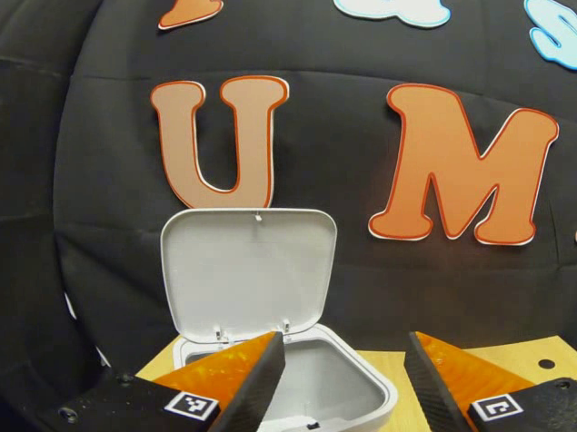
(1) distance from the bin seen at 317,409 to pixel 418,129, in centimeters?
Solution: Around 65.0 centimeters.
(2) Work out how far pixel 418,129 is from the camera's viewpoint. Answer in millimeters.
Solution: It's roughly 465 millimeters from the lens.
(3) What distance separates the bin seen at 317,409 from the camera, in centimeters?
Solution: Maybe 46.0 centimeters.
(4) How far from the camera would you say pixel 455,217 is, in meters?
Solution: 0.502 meters from the camera.
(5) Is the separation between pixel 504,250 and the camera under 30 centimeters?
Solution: No.
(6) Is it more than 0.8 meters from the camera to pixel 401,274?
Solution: No.
